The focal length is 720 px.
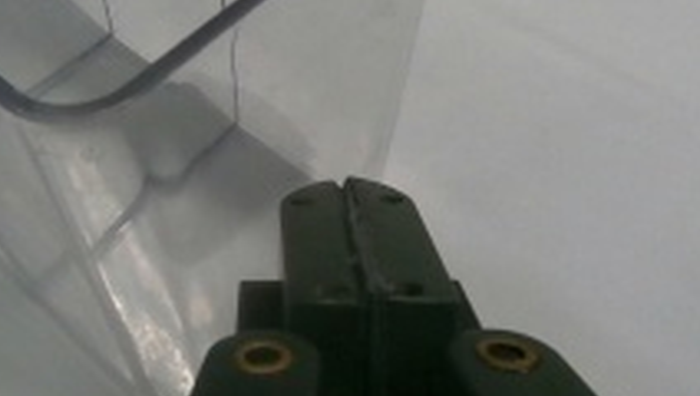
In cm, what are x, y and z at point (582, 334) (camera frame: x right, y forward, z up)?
(4.5, 14.4, -2.7)

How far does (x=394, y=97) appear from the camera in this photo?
17.6 centimetres

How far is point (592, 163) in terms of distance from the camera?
0.551ft

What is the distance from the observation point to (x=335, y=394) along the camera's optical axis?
3.05 inches

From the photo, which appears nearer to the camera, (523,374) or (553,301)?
(523,374)

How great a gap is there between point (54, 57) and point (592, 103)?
0.438ft

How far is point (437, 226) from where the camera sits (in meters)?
0.155

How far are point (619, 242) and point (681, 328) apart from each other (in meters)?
0.021

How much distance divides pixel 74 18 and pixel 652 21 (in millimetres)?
153

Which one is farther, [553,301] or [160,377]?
[553,301]

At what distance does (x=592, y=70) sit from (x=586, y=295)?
0.063 m

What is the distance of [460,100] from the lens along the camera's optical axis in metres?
0.175

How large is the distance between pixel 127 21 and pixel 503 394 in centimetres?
15.7

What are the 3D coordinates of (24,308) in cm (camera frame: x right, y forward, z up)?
(-6.3, 13.3, -2.2)

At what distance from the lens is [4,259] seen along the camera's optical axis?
135 millimetres

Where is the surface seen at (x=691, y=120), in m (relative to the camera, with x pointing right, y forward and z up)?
(0.080, 0.178, 0.018)

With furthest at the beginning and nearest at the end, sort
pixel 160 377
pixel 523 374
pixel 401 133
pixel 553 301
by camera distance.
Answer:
pixel 401 133 > pixel 553 301 > pixel 160 377 > pixel 523 374

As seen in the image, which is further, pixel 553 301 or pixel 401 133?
pixel 401 133

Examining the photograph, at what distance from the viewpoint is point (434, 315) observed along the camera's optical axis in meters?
0.078

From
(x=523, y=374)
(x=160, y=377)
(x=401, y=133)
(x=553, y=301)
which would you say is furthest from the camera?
(x=401, y=133)

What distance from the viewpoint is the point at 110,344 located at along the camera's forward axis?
0.114 meters

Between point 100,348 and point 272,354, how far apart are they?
0.185 feet

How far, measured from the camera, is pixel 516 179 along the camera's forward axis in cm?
16.4
